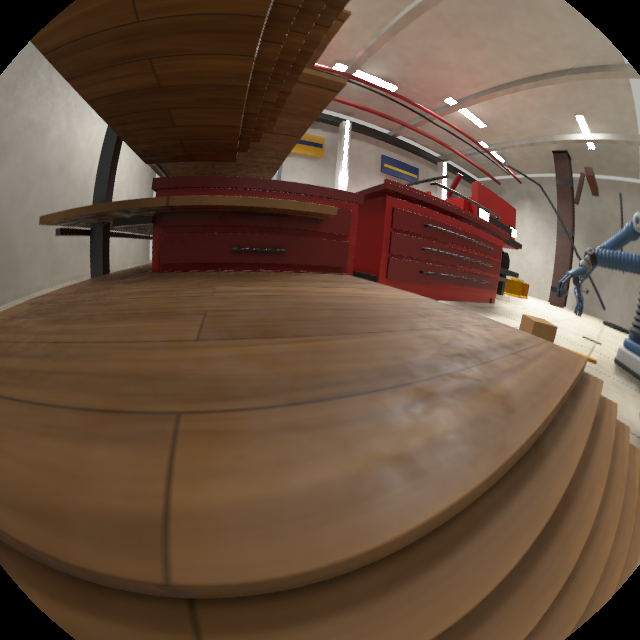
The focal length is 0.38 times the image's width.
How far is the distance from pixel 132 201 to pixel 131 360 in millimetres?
780

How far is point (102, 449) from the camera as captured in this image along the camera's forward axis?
0.075 meters

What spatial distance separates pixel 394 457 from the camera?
4.15 inches

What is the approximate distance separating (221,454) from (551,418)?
0.266 metres

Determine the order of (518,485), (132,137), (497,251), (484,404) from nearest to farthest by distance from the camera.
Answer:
(518,485)
(484,404)
(132,137)
(497,251)

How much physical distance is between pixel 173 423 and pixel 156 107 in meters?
0.784

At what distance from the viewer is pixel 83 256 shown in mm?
2122

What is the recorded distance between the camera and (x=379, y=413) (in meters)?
0.142

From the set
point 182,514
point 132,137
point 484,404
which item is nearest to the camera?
point 182,514

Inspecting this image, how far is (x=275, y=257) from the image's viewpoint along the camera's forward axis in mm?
973

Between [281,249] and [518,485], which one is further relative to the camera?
[281,249]

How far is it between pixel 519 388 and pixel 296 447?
0.208 m

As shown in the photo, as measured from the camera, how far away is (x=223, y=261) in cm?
90.1

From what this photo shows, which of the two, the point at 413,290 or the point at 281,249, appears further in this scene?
the point at 413,290

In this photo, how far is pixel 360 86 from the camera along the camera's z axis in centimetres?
323.8

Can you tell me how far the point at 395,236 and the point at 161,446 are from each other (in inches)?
71.58

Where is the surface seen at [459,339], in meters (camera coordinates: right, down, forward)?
(0.195, 0.027, 0.301)

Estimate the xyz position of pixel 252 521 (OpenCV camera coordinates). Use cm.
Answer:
(-2.5, 7.5, 6.6)

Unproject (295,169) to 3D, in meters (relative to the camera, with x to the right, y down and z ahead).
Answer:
(-0.614, -3.771, 5.260)

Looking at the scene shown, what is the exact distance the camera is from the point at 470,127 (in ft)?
13.061

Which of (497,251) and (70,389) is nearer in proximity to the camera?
(70,389)

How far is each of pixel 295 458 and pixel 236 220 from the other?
952mm

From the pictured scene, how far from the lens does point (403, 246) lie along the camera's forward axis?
1.704 m
